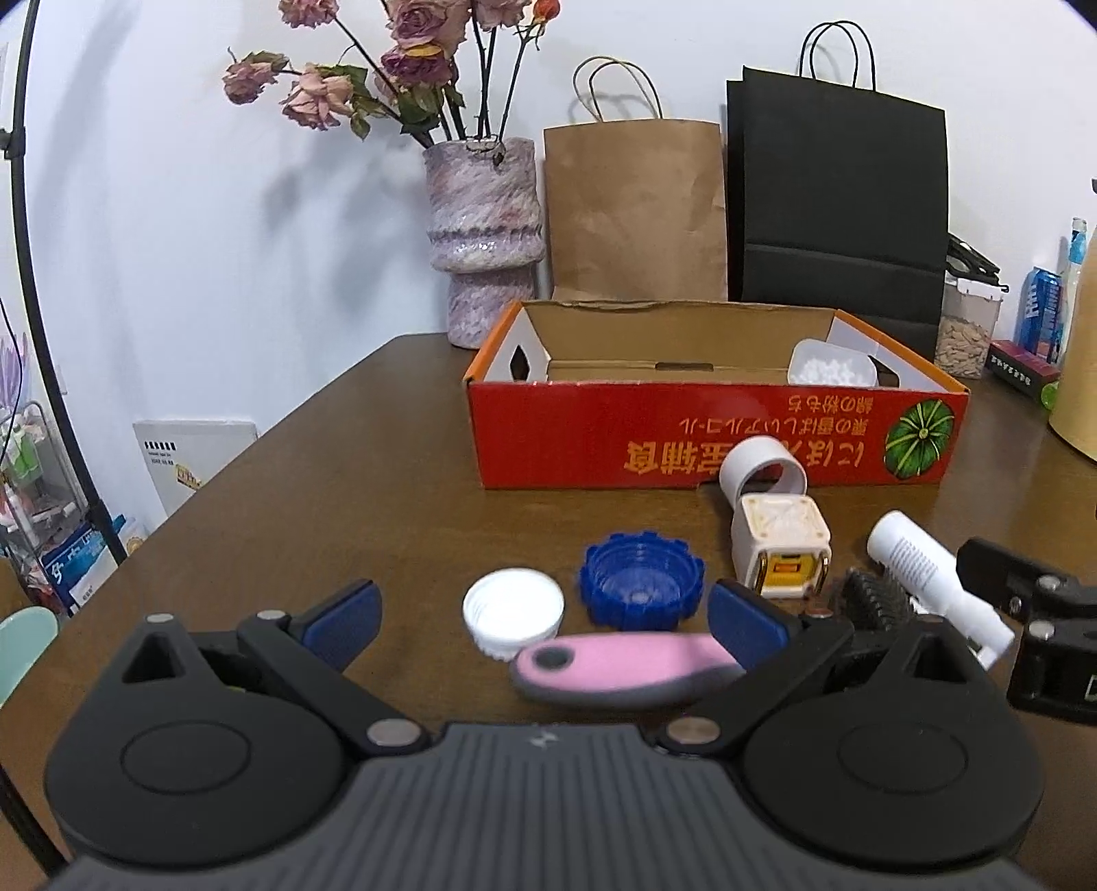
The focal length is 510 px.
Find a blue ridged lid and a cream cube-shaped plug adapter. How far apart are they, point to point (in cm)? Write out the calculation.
Blue ridged lid: pixel (642, 580), depth: about 21.8 cm
Cream cube-shaped plug adapter: pixel (780, 542), depth: about 20.5 cm
Gap in the image plane: about 6.2 cm
Depth gap = 21.8 - 20.5 = 1.3 cm
Straight-line distance = sqrt(gap in the image plane^2 + depth gap^2) = sqrt(6.2^2 + 1.3^2) = 6.3 cm
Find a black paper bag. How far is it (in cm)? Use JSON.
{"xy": [837, 199], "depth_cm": 42.9}
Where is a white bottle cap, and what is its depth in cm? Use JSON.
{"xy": [513, 612], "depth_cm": 20.1}
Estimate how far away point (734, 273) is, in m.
0.524
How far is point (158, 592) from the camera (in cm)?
22.9
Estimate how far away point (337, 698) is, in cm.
6.5
